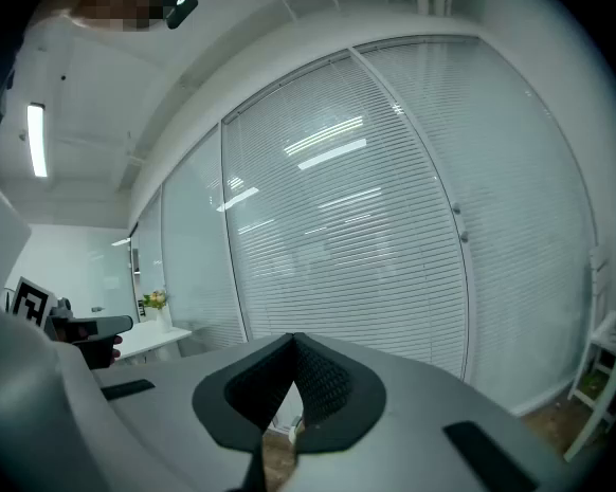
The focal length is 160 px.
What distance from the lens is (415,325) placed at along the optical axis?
47.0 centimetres

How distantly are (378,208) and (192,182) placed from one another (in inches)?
45.75

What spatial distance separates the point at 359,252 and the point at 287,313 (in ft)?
1.320

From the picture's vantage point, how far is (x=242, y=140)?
776mm

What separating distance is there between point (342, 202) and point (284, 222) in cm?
25.4

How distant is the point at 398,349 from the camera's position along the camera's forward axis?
486mm

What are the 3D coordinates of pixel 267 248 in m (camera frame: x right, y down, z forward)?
(-0.182, 0.009, 0.700)

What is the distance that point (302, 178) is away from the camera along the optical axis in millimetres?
641

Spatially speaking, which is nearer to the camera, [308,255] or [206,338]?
[308,255]

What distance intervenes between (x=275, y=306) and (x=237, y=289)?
240 mm

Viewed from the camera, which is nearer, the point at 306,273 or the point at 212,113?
the point at 306,273

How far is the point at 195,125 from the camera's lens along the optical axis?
3.072 ft

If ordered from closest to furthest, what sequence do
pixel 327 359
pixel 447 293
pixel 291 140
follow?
pixel 327 359 → pixel 447 293 → pixel 291 140

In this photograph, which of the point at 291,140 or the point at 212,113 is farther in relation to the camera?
the point at 212,113

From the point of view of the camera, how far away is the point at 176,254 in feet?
3.133

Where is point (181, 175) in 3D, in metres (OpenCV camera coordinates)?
(-0.969, -0.558, 0.978)

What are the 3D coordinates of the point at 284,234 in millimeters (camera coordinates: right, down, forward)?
(-101, -50, 669)

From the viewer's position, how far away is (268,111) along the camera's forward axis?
2.362ft

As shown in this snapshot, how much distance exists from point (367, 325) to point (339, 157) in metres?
0.652

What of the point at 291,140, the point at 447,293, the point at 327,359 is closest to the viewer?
the point at 327,359

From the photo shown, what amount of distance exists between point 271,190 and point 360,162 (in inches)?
15.54

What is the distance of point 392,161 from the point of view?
51.0cm

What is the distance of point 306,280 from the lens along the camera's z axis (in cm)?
63.1
